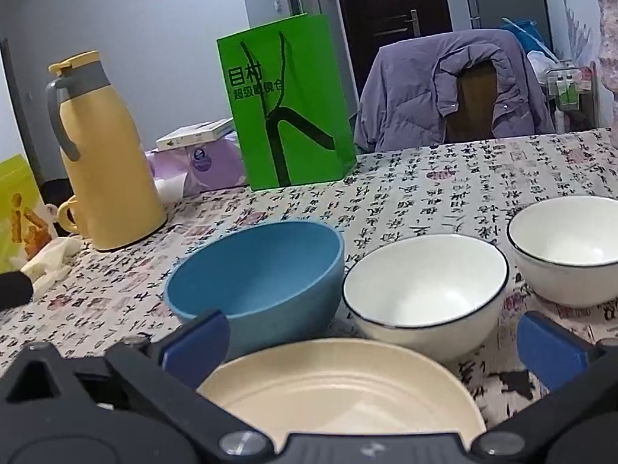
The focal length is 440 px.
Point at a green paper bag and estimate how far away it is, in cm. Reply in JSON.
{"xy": [282, 80], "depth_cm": 68.5}
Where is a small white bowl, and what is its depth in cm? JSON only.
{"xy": [431, 294], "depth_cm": 35.0}
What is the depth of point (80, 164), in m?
0.575
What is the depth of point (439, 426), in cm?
22.8
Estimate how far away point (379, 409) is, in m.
0.253
